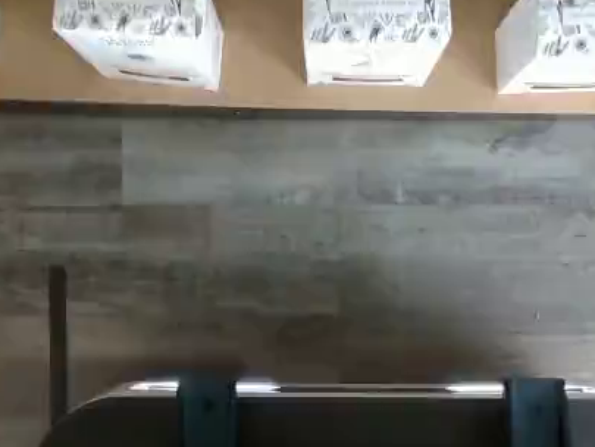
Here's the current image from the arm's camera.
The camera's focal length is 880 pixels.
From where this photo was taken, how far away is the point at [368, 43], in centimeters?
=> I'd say 76.1 centimeters.
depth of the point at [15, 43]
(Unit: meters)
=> About 0.945 meters from the camera.
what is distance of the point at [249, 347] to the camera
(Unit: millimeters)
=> I'd say 992 millimeters.
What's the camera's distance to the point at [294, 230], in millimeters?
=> 999 millimeters.
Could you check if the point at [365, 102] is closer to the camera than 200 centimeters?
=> Yes.
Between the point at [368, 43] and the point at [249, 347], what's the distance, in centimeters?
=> It's about 39.0 centimeters.
